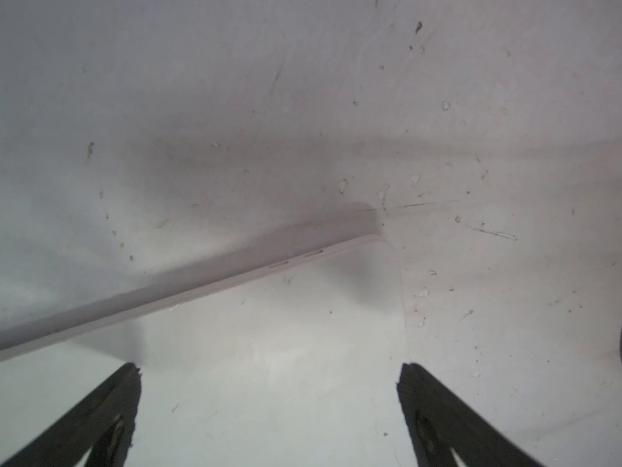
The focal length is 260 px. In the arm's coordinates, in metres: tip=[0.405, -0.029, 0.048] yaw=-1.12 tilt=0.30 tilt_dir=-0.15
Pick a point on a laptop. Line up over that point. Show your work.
Laptop: at (231, 323)
Where the gripper would land: (266, 338)
Gap right in the image ~ -0.015 m
Gap up in the image ~ 0.008 m
Image right, in the arm's axes = (cos(yaw), sin(yaw)) = (cos(-1.12), sin(-1.12)) = (0.436, -0.900)
Image up, in the arm's axes = (-sin(yaw), cos(yaw)) = (0.900, 0.436)
Move = gap right * image right + gap up * image up = -0.015 * (0.436, -0.900) + 0.008 * (0.900, 0.436) = (0.001, 0.017) m
Goal = tip + move = (0.405, -0.029) + (0.001, 0.017) = (0.406, -0.012) m
Length of the move = sqrt(0.001**2 + 0.017**2) = 0.017 m
Lined up before moving (within 0.02 m)? 0.017 < 0.02, so yes
